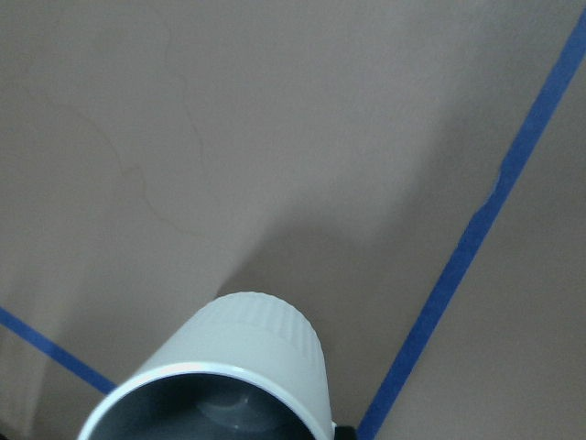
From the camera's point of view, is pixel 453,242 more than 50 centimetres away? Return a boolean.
False

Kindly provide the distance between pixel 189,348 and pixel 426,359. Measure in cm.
12.2 centimetres

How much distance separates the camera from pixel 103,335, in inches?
9.7 inches

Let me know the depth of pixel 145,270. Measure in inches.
9.3 inches

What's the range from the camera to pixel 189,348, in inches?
6.0 inches

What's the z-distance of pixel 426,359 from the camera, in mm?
213 millimetres

